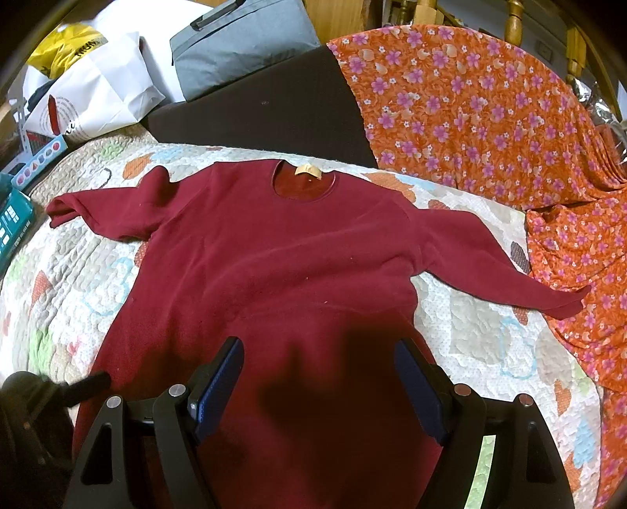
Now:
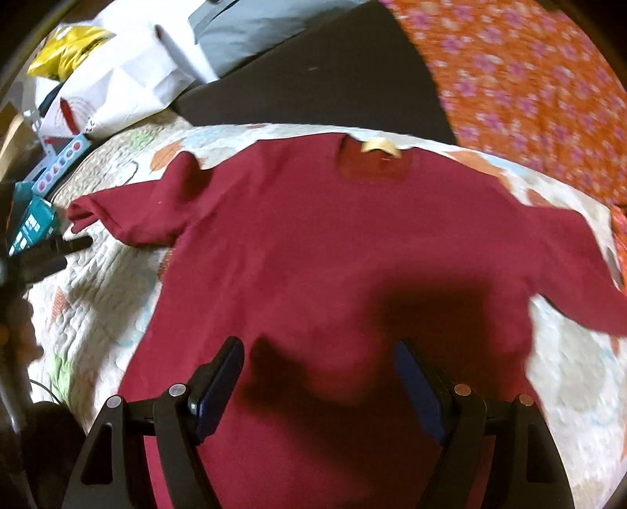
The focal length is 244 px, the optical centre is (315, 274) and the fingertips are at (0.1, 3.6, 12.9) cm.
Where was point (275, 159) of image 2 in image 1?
[227, 178]
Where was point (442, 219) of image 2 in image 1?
[348, 222]
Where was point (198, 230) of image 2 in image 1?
[168, 229]
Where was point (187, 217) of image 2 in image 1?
[161, 218]
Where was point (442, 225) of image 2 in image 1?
[345, 226]
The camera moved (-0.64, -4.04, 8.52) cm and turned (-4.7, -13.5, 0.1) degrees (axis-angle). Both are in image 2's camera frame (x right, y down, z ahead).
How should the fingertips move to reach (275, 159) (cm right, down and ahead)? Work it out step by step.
Match in image 1: (227, 178)
Lens distortion: too large to triangulate
Estimated depth ≈ 27.1 cm
Right of the camera ≈ -4.9 cm
Down from the camera ≈ -14.1 cm
Offset = (right, down, depth) - fingertips = (-4.9, -14.1, 27.1) - (0.1, 3.6, 12.9) = (-5.0, -17.7, 14.2) cm
Would closing now pinch that exact spot? no
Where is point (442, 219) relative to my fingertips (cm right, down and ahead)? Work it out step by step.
Match in image 1: (348, 222)
Lens distortion: too large to triangulate
Estimated depth ≈ 19.8 cm
Right of the camera ≈ 11.7 cm
Down from the camera ≈ -5.0 cm
Offset = (right, down, depth) - fingertips = (11.7, -5.0, 19.8) - (0.1, 3.6, 12.9) = (11.6, -8.6, 6.9) cm
Would closing now pinch that exact spot? no
